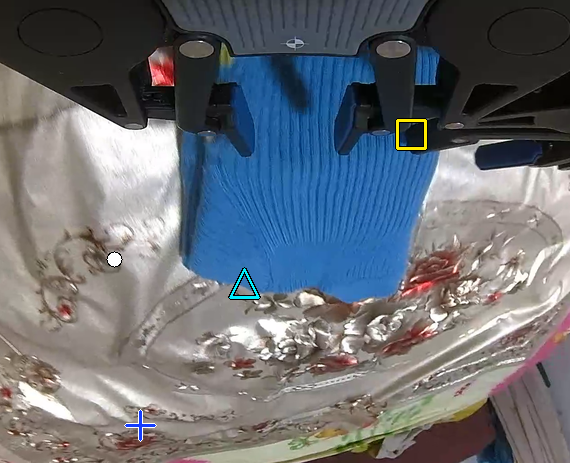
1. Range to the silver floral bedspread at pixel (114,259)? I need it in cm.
26.3
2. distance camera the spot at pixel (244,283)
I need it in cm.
28.2
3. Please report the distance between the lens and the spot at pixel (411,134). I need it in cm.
18.1
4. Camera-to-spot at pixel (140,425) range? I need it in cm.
49.2
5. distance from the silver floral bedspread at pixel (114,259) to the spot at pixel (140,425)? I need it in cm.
41.4
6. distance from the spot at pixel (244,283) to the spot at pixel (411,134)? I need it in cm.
17.9
